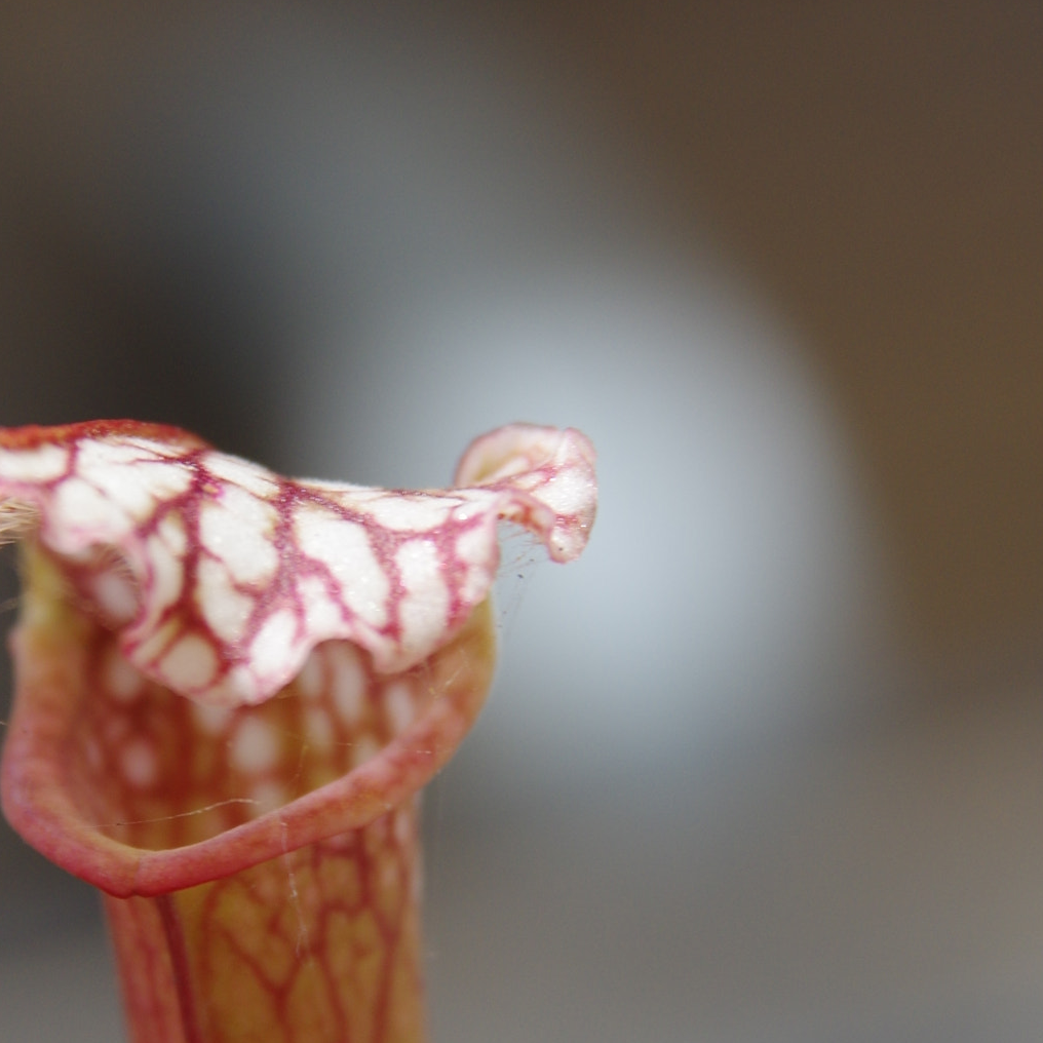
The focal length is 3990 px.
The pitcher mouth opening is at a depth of 190 mm.
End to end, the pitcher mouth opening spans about 21 mm.
